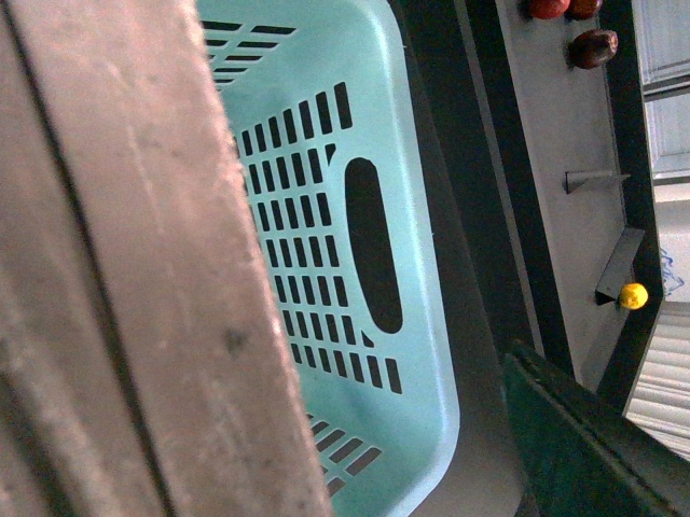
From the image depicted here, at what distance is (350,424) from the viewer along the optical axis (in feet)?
1.015

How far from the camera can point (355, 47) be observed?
0.745ft

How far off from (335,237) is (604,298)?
1033mm

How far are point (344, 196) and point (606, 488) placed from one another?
0.728 ft

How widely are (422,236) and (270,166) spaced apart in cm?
12.3

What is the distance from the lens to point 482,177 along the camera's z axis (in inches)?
22.43

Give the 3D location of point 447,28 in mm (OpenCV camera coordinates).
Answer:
(123, -280, 510)

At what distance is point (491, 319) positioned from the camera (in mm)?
666

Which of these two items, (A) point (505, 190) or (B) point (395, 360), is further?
(A) point (505, 190)

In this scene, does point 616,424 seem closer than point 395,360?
Yes

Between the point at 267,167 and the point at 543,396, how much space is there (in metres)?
0.259

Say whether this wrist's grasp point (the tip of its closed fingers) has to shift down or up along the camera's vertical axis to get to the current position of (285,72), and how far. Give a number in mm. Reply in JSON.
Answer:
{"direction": "up", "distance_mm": 133}

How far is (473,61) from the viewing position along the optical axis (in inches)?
20.53

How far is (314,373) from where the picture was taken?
33.2 cm

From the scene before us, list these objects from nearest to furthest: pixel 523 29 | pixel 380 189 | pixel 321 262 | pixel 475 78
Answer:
pixel 380 189 → pixel 321 262 → pixel 475 78 → pixel 523 29

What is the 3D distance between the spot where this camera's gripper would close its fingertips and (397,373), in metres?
0.186

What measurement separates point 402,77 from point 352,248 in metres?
0.106

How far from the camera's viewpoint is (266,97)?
271 millimetres

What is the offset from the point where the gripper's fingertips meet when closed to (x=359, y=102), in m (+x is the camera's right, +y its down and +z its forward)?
(-0.001, -0.110, 0.137)

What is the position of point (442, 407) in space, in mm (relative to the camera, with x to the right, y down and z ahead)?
(60, 89, 263)

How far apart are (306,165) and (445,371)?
0.512 feet

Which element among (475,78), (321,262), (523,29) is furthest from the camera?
(523,29)

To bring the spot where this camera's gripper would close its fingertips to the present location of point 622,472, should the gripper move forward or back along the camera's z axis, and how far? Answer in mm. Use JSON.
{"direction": "back", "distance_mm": 40}

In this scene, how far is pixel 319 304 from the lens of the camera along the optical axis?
310mm

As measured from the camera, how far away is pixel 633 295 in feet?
3.849

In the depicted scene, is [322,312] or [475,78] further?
[475,78]

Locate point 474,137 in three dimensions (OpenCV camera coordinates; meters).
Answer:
(0.167, -0.162, 0.551)
